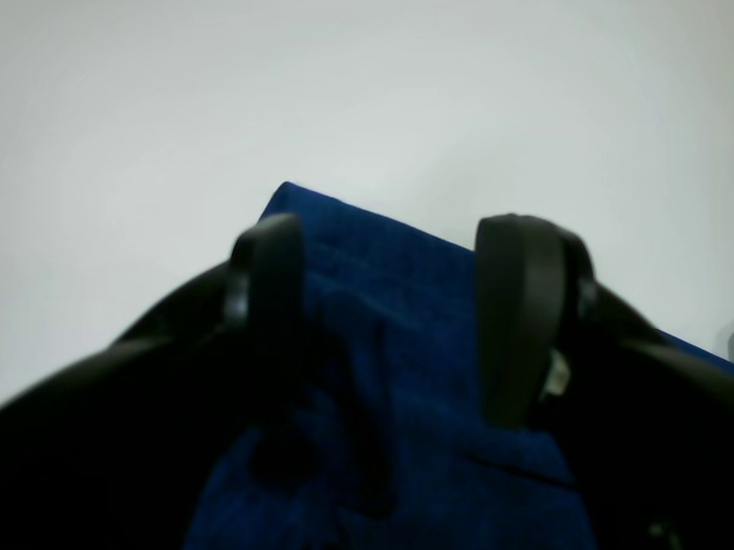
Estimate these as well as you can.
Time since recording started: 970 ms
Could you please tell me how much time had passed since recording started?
970 ms

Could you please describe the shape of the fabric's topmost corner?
It is a slightly rounded corner where two fairly straight edges meet.

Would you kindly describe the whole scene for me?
A dark blue piece of fabric lies on a plain, pale surface. Two dark, blurry gripper fingers reach in from the lower left and lower right, in front of the fabric. The picture is rather dim, and most of the upper part is empty surface.

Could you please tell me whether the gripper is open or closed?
The gripper is open, with a clear gap between its two fingers.

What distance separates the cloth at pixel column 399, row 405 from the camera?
0.174 m

